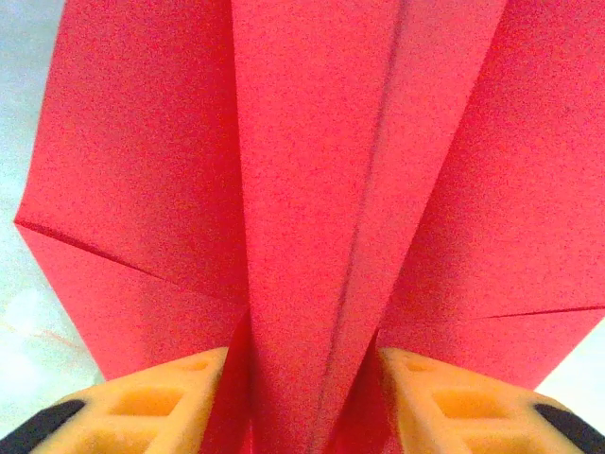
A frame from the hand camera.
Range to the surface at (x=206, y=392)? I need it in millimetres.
71
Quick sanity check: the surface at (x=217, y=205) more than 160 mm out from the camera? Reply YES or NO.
NO
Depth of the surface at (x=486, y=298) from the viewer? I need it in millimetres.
93
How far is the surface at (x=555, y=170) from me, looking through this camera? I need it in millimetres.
86
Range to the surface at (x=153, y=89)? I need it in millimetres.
85
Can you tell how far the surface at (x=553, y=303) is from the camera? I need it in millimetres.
92
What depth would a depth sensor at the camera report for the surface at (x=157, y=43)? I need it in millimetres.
83
